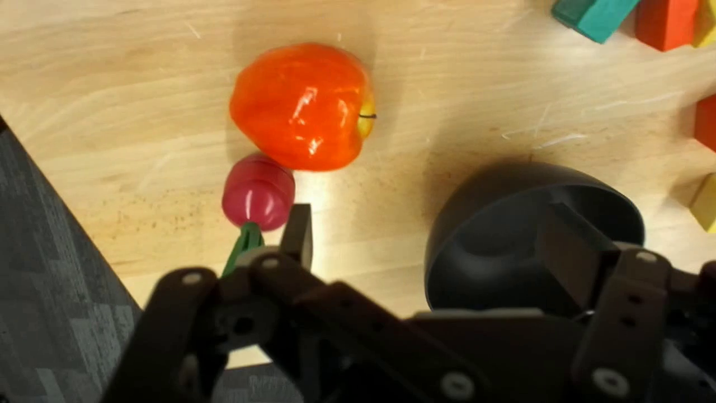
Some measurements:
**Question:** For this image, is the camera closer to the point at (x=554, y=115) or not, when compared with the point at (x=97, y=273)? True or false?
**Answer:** true

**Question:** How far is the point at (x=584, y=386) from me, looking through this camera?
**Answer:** That's 6.8 cm.

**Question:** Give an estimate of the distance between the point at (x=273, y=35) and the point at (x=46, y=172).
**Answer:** Around 20.4 cm.

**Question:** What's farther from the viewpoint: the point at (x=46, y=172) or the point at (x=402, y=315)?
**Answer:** The point at (x=402, y=315), it's more distant.

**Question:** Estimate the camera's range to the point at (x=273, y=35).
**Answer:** The depth is 26.3 cm.

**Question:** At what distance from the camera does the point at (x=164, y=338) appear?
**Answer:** The point at (x=164, y=338) sits about 8.5 cm away.

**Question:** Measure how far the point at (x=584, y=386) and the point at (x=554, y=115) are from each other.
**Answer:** Close to 28.4 cm.

